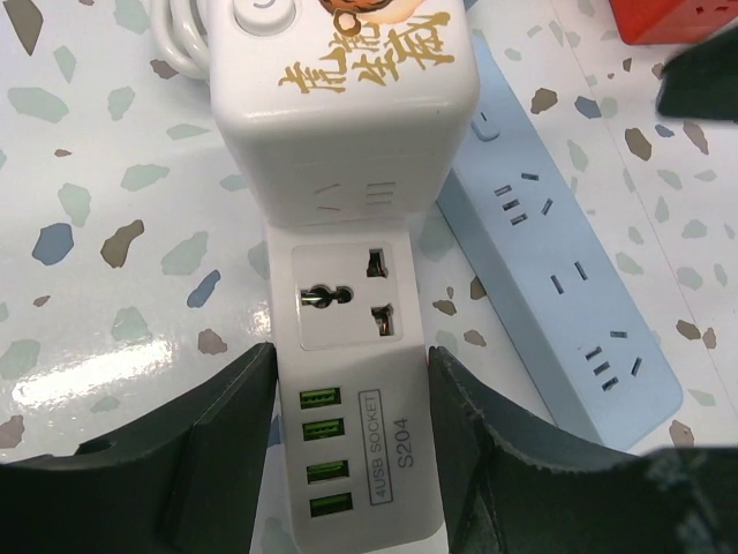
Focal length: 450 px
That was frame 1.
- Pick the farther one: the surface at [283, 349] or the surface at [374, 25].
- The surface at [283, 349] is more distant.
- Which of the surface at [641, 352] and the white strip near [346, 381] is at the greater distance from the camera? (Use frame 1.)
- The surface at [641, 352] is further away.
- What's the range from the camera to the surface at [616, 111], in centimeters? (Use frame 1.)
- About 23.4 cm from the camera.
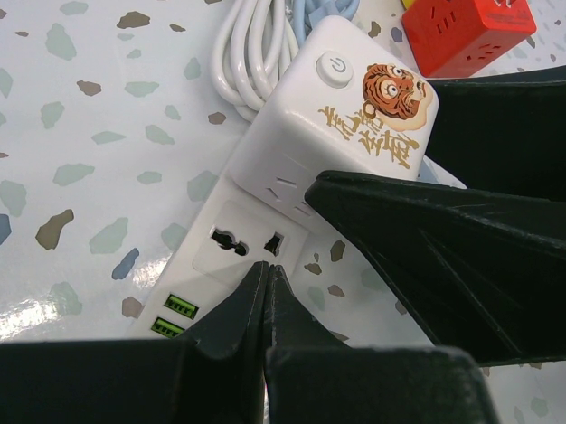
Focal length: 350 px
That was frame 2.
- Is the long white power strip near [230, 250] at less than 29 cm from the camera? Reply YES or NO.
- YES
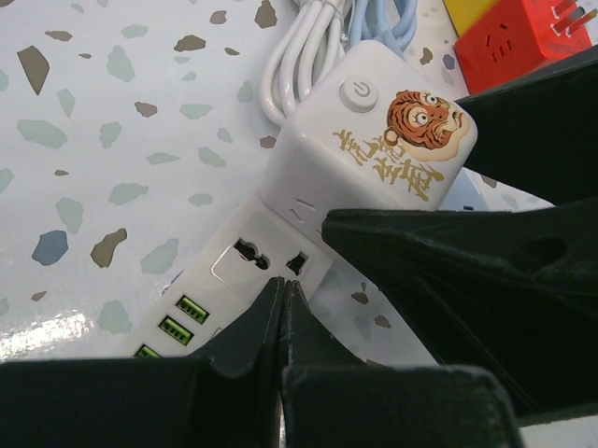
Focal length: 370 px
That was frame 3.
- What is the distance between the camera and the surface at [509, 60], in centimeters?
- Depth: 25.1 cm.
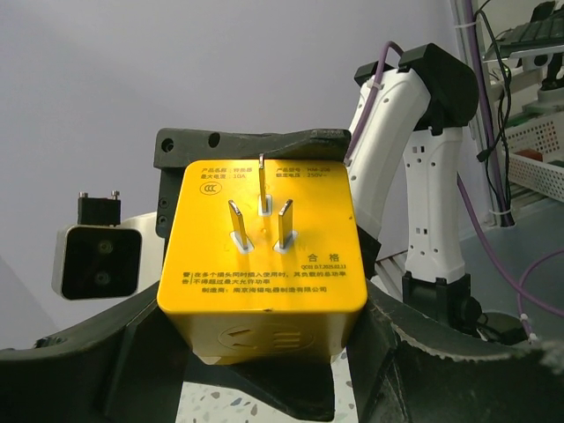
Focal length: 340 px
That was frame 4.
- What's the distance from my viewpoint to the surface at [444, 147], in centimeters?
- The surface at [444, 147] sits about 40.7 cm away.
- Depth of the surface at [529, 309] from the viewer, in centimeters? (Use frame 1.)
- 16.7 cm.
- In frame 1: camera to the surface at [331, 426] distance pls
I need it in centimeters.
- 13.3 cm from the camera.
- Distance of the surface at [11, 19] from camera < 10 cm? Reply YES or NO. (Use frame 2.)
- NO
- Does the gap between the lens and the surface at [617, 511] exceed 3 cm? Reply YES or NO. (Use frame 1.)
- YES
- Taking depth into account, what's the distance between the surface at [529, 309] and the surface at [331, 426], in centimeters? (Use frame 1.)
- The distance is about 8.5 cm.
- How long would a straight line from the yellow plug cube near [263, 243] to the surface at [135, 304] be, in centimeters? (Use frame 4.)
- Somewhere around 4.0 cm.
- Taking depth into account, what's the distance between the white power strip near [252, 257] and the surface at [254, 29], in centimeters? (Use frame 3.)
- They're about 15.6 cm apart.
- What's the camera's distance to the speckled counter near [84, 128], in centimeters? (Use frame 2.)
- I'd say 17.4 cm.
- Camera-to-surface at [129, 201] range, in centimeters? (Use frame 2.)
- 17.1 cm from the camera.
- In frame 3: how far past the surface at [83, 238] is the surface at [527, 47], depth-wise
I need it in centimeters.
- Looks like 7.8 cm.
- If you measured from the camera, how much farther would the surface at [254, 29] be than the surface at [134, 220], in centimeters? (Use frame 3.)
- That's about 6.0 cm.
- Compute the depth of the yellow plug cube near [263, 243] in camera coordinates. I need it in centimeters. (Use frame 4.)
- 10.3 cm, roughly.
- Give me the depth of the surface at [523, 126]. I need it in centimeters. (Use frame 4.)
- The camera is 104.0 cm from the surface at [523, 126].
